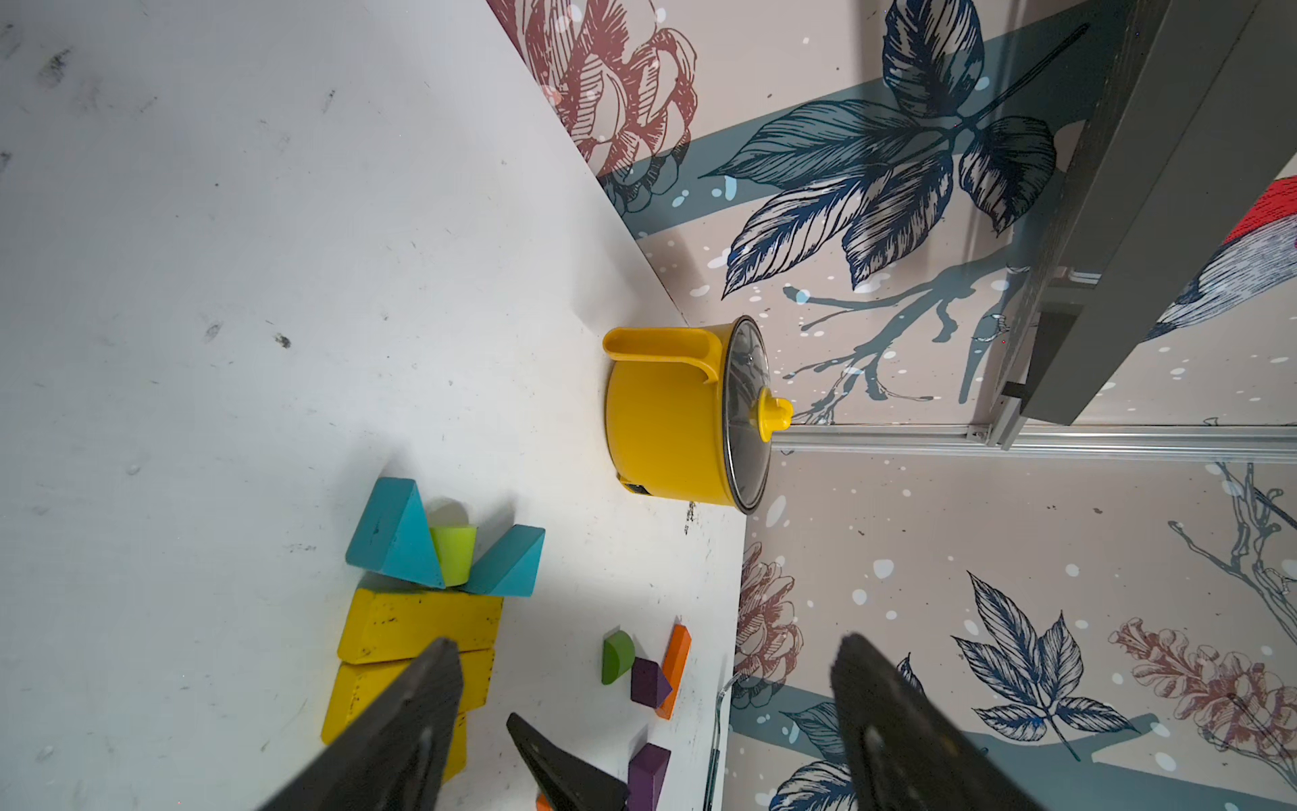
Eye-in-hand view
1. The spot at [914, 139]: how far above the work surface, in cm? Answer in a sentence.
It's 26.4 cm up.
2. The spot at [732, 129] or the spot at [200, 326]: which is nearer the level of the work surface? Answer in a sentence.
The spot at [200, 326] is lower.
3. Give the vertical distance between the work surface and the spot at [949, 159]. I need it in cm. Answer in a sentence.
Its height is 29.3 cm.
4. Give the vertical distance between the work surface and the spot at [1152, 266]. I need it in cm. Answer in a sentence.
Its height is 36.7 cm.
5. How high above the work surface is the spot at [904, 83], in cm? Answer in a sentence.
It's 25.5 cm up.
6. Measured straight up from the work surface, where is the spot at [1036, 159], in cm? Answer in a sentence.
Its height is 35.7 cm.
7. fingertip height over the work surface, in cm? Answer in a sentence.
The drop is 18.8 cm.
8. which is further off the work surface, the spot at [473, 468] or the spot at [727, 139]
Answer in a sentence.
It's the spot at [727, 139].
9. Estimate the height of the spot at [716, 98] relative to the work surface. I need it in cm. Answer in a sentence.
Its height is 11.5 cm.
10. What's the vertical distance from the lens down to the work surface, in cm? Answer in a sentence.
It's 23.3 cm up.
